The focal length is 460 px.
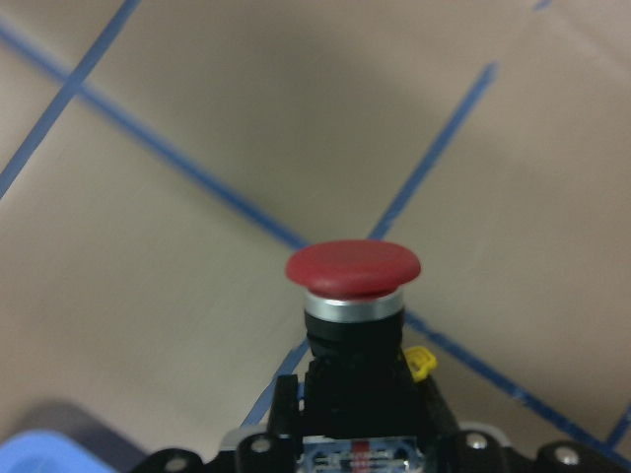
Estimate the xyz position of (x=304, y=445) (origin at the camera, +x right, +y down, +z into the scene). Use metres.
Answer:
(-0.005, 0.061, 0.132)

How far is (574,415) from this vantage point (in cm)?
37.1

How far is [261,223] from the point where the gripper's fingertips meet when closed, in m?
0.211

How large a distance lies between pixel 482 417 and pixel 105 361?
29.8cm

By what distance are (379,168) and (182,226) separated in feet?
0.519

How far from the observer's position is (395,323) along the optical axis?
0.485ft

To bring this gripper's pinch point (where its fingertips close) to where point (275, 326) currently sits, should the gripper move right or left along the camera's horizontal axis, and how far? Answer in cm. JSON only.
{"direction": "left", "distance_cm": 4.6}

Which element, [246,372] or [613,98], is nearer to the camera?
[246,372]

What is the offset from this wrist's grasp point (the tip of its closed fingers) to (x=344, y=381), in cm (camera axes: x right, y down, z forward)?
(-0.4, -1.3, -1.8)

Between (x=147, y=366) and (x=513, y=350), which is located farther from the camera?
(x=513, y=350)

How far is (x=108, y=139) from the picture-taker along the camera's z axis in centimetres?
34.4

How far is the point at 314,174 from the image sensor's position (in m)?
0.356

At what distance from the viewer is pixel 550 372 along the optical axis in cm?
37.0

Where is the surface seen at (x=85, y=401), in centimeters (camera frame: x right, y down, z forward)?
(-17.6, 12.5, 34.2)

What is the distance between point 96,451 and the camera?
13.45 inches

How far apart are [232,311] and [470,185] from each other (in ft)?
0.700

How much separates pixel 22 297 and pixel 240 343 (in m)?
0.165

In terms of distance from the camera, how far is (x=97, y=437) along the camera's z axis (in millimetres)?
342

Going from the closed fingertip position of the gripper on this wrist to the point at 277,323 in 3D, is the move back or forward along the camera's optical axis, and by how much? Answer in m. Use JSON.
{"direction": "forward", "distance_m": 0.193}

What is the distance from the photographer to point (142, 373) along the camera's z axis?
13.59 inches

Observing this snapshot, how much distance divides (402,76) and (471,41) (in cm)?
6.4

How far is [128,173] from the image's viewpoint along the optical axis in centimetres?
34.5

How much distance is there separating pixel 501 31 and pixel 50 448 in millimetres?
472

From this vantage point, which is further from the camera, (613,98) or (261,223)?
(613,98)

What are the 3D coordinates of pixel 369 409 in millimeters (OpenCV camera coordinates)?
(15, 53, 138)
